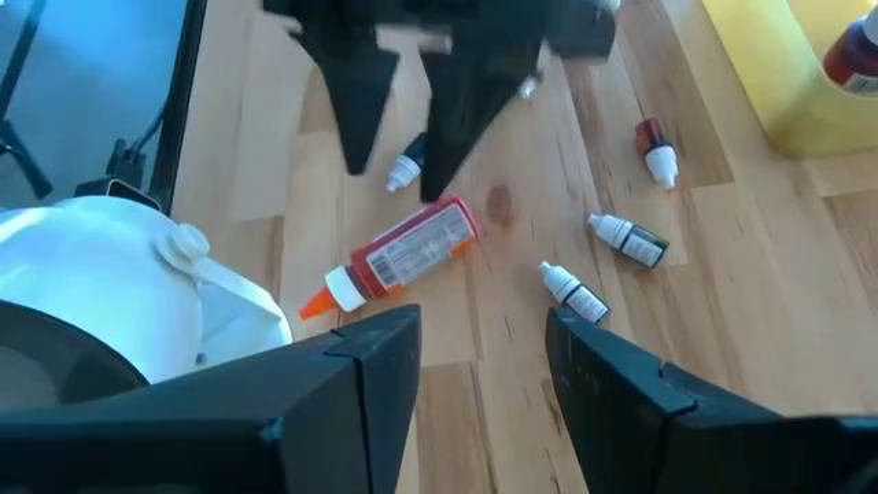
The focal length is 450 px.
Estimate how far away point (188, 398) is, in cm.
4.7
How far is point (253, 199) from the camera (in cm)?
33.5
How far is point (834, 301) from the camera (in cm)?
25.0
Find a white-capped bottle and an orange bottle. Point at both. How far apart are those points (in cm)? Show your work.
White-capped bottle: at (571, 292), depth ≈ 25.6 cm
Orange bottle: at (436, 232), depth ≈ 27.0 cm
Difference across the image ≈ 8.5 cm
Depth difference = 27.0 - 25.6 = 1.4 cm
Distance = sqrt(difference across the image^2 + depth difference^2) = sqrt(8.5^2 + 1.4^2) = 8.6 cm
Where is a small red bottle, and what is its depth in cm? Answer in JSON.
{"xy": [852, 56], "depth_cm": 22.5}
